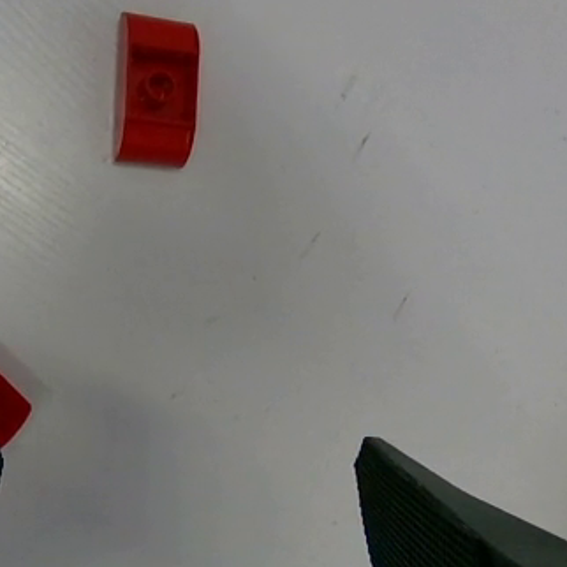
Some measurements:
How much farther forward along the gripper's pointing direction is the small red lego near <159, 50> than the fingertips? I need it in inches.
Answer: 7.9 inches
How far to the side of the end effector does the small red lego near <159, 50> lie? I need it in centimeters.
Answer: left: 1.4 centimeters
